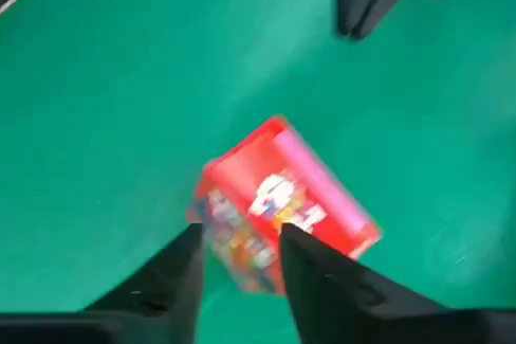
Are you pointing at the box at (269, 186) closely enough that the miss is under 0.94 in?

Yes.

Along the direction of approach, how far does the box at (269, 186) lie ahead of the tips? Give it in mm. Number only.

38

